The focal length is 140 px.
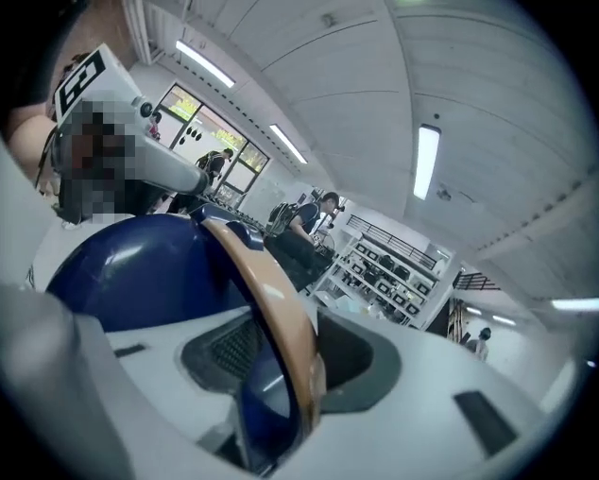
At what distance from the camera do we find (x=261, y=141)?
3433 millimetres

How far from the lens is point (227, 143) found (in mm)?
3161

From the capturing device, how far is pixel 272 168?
13.545 ft

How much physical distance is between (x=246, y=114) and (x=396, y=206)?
13.642ft

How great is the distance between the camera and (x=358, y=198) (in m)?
3.468

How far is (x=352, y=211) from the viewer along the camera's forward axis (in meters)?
7.611

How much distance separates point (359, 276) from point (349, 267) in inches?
10.81

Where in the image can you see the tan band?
[272, 310]

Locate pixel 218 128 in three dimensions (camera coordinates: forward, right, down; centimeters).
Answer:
(282.1, -207.7, -290.3)

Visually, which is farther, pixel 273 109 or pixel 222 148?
pixel 222 148

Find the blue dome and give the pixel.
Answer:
[131, 272]

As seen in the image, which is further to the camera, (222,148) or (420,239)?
(420,239)

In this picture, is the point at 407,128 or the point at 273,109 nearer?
the point at 407,128

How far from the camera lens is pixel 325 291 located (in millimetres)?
3421

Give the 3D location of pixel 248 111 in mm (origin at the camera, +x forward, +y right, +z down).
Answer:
(2493, -1133, -2950)

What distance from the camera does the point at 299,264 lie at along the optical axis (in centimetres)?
106.3

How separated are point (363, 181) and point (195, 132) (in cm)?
422.6

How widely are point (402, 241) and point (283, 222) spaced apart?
24.230 ft

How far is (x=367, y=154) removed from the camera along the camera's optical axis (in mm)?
2005
